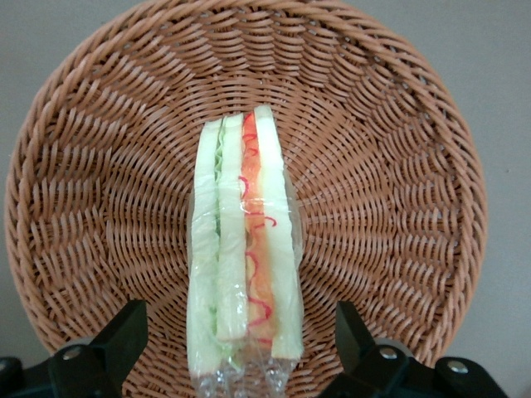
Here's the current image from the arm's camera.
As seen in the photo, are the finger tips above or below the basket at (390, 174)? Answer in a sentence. The finger tips appear below the basket at (390, 174) in the photo.
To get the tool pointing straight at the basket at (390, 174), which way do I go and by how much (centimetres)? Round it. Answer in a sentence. The in-plane displacement between the gripper axis and the basket at (390, 174) amounts to 10 cm right and 6 cm up.
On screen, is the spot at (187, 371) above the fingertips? No.
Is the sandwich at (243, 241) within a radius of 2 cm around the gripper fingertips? no
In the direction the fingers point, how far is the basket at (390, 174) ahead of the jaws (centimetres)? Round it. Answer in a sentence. Along where the gripper points, the separation between its tips and the basket at (390, 174) is 8 cm.
